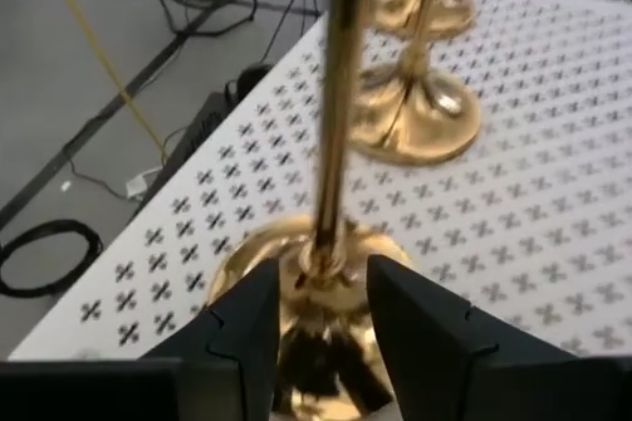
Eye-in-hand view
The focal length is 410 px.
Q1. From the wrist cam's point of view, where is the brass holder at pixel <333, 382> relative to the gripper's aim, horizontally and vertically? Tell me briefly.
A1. Jog 3 mm to the right and 24 mm down.

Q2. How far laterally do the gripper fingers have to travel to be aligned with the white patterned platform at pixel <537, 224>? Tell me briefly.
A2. 77 mm to the right.

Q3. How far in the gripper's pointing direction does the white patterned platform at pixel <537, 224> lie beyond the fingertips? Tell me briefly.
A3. About 31 mm, forward only.

